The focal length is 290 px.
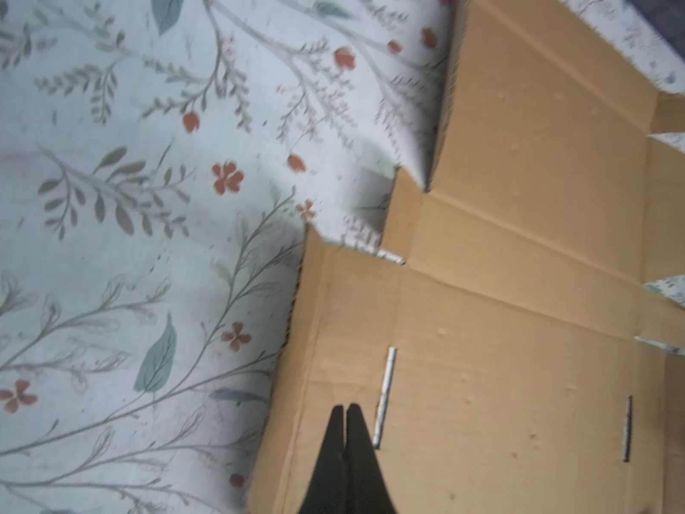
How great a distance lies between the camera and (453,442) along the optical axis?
0.20 m

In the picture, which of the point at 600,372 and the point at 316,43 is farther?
the point at 600,372

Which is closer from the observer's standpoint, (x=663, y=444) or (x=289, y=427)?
(x=289, y=427)

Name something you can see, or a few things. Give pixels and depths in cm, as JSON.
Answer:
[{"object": "cardboard", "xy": [512, 312], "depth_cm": 22.5}]

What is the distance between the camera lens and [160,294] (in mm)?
142

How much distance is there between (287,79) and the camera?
0.17 metres

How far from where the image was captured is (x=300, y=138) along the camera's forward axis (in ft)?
0.56

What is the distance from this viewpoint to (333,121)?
180mm

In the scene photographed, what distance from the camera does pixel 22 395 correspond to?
0.400 ft

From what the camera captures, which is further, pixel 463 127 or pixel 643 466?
pixel 643 466

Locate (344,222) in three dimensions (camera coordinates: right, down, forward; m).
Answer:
(0.002, -0.020, 0.179)

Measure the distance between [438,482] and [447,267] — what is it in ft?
0.45

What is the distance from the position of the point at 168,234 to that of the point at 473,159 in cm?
21.1

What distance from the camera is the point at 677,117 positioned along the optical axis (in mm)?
309

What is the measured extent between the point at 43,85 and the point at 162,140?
1.93 inches

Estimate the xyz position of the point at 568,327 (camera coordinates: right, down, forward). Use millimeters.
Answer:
(196, 57, 248)

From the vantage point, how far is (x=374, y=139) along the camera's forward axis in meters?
0.19

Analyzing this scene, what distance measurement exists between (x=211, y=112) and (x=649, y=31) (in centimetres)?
49.1
